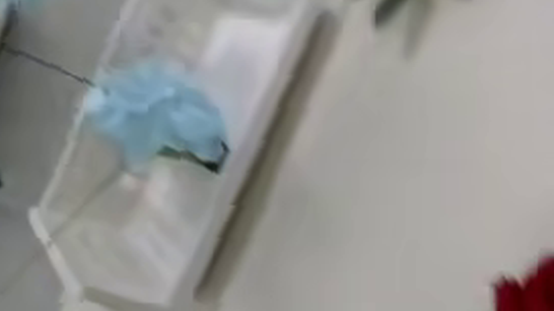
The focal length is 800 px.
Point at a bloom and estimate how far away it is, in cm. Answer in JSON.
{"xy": [147, 112], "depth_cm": 77.3}
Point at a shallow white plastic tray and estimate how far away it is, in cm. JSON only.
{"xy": [240, 17], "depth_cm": 90.8}
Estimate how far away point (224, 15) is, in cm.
94.3
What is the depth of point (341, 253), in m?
0.615
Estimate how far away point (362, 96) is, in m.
0.666
